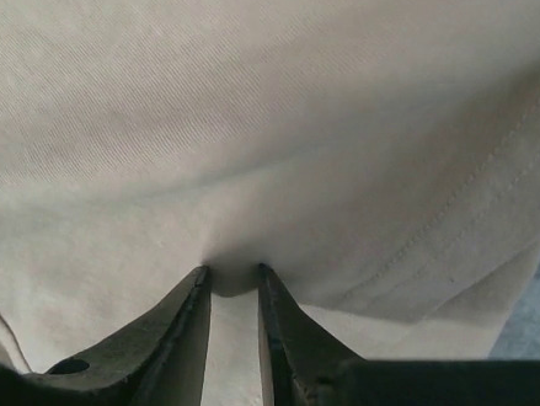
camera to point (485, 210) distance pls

Close to 0.130 metres.

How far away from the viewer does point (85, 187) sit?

It's 0.135 metres away.

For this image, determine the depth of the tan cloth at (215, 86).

Roughly 0.121 metres from the viewpoint.

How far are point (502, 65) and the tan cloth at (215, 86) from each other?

That's roughly 0.067 metres.

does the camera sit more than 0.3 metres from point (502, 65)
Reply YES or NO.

NO

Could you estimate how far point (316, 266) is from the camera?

0.143 metres from the camera.

